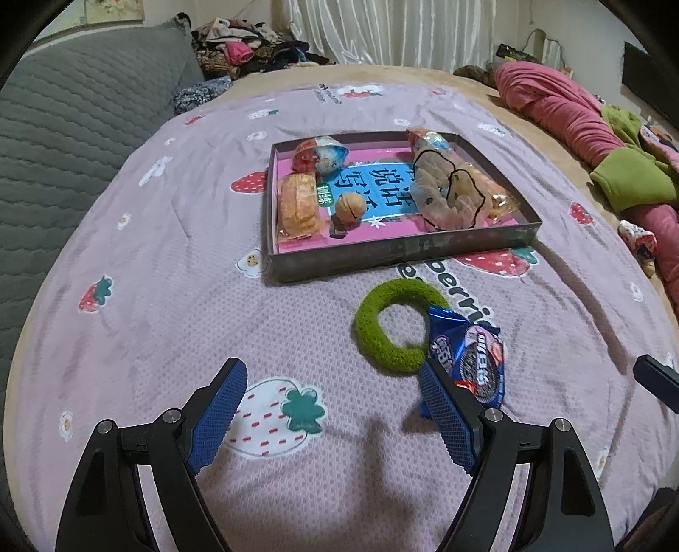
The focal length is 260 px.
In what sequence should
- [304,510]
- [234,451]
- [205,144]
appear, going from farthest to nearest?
1. [205,144]
2. [234,451]
3. [304,510]

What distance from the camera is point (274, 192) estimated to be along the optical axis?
29.0 cm

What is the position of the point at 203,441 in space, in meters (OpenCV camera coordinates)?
(-0.043, 0.049, 0.067)

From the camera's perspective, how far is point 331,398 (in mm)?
168

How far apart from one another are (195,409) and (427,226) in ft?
0.859

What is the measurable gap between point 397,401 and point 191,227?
0.288 m

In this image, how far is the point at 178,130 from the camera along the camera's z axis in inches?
19.47

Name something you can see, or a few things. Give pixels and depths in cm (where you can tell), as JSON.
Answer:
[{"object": "grey quilted headboard", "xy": [64, 127]}, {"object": "purple strawberry-print sheet", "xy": [169, 276], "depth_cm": 23.3}, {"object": "walnut", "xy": [349, 207], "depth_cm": 24.7}, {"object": "shallow dark tray", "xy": [403, 251], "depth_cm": 23.1}, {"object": "blue cookie packet", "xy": [475, 361], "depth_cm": 14.6}, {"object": "green fuzzy ring", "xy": [394, 325]}]

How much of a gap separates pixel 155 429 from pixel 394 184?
0.331 meters

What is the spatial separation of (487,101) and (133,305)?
114.5cm

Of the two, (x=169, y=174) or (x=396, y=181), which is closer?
(x=396, y=181)

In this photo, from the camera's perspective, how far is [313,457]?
0.466ft

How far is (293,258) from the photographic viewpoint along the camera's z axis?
217 mm

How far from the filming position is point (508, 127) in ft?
1.475

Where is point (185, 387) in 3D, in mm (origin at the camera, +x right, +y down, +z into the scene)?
(-116, 75, 168)

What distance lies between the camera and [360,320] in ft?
0.617

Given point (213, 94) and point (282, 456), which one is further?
point (213, 94)

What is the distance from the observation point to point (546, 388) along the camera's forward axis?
0.479ft
